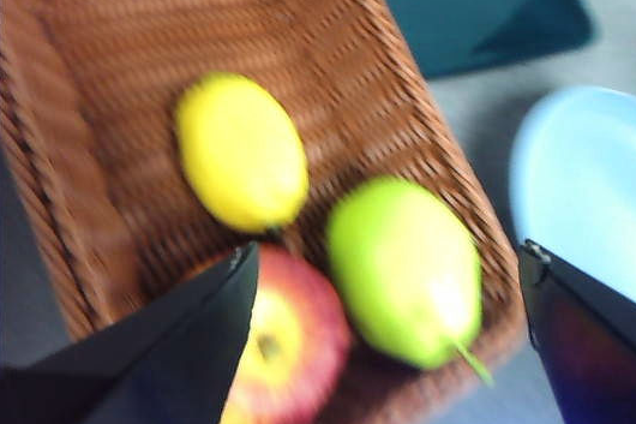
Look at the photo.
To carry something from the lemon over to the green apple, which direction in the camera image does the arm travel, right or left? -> right
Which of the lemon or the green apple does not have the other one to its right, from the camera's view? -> the green apple
